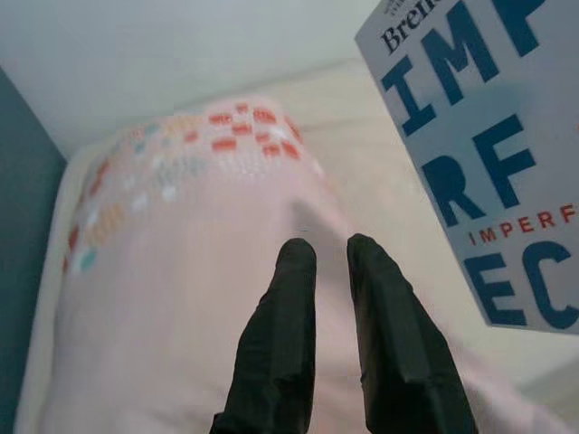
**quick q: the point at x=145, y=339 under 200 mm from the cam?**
no

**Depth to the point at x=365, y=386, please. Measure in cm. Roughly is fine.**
The camera is 8 cm from the point at x=365, y=386.

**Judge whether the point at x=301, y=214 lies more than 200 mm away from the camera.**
yes

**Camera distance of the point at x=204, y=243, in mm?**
307 mm, roughly.

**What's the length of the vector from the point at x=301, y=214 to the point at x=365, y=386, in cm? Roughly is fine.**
My estimate is 26 cm.

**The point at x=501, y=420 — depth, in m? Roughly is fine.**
Roughly 0.23 m from the viewpoint.

